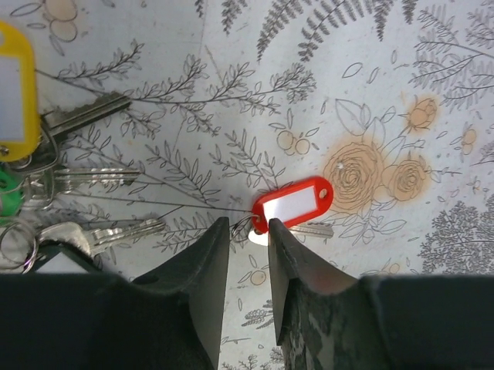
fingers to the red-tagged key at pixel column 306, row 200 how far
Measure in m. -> ~0.035m
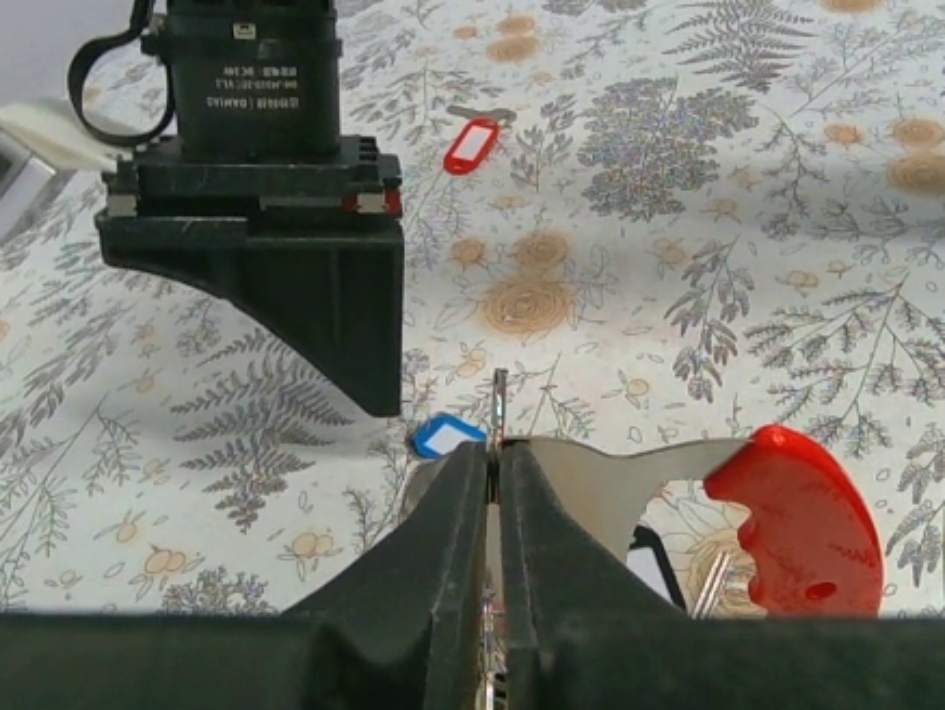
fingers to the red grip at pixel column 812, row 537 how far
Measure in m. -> ~0.074m
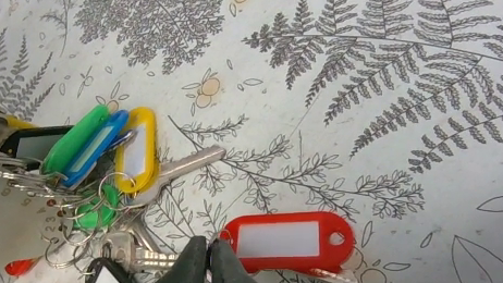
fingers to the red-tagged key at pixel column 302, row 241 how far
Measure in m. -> ~0.033m
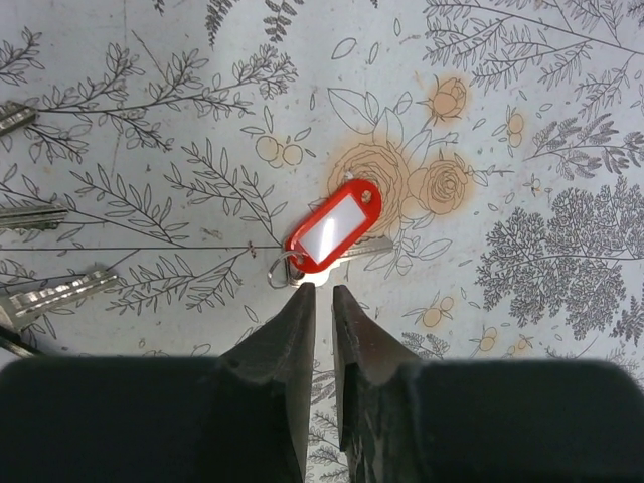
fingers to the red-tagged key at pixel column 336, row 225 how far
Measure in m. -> ~0.031m
